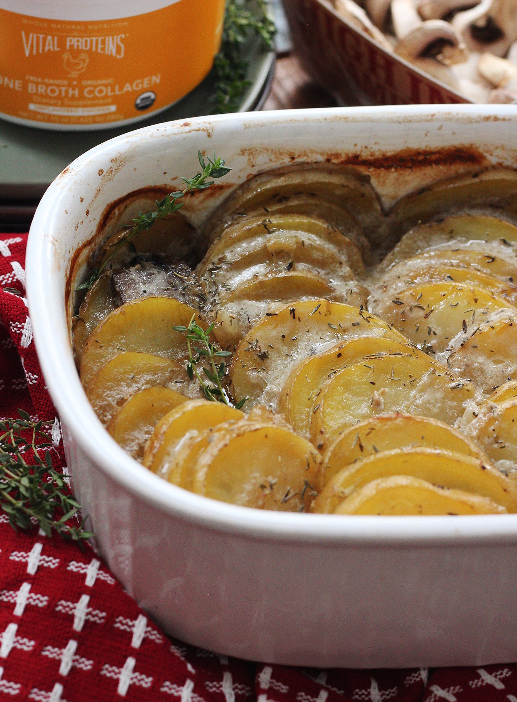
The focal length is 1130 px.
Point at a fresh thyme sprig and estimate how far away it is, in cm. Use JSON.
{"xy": [162, 210], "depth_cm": 44.1}
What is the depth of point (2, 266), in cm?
47.2
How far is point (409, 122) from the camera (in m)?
0.458
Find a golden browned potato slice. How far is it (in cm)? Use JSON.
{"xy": [311, 184], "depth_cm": 46.5}
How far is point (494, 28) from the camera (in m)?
0.636
